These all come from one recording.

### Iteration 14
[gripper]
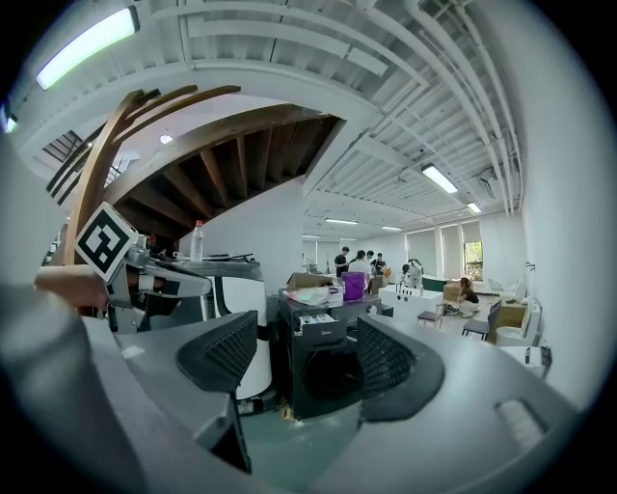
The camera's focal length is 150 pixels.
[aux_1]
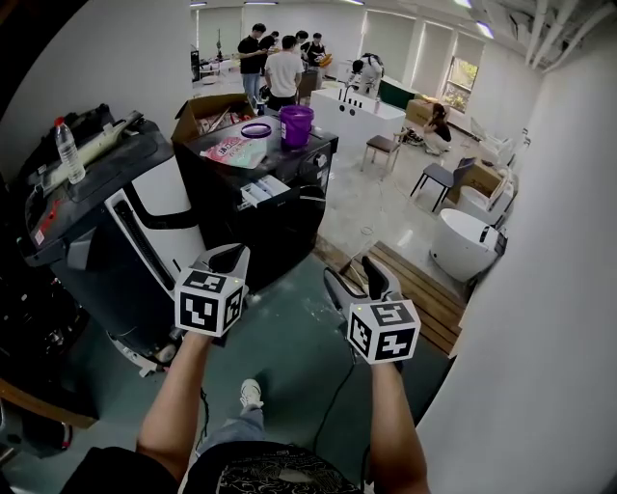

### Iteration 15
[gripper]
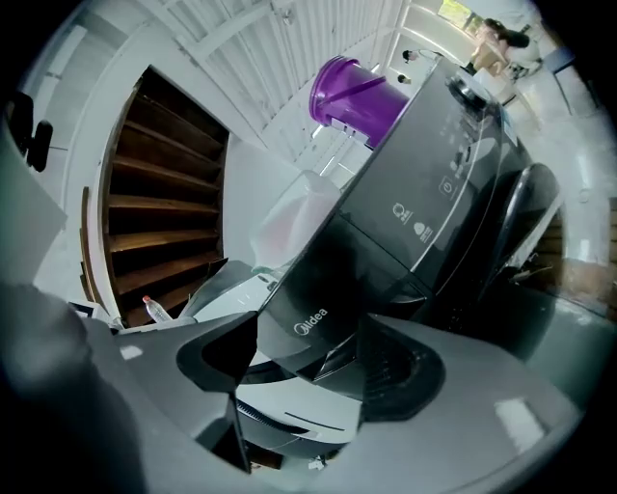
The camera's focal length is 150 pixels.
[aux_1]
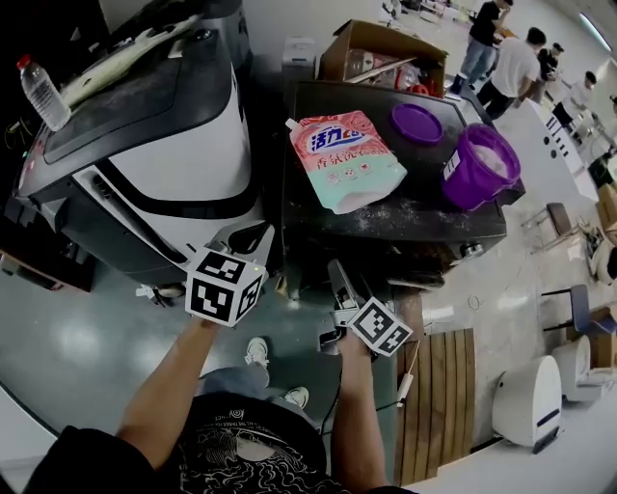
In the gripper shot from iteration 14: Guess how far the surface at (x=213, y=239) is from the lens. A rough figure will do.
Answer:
1.6 m, roughly.
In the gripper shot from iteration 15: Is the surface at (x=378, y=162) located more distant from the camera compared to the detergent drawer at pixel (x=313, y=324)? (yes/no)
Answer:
no
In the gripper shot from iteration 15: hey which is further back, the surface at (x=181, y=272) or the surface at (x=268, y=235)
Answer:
The surface at (x=181, y=272) lies farther out.
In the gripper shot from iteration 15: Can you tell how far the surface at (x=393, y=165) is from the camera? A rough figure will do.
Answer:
I'd estimate 0.1 m.
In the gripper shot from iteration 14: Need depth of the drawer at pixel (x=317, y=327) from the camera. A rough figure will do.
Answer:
It's 0.5 m away.
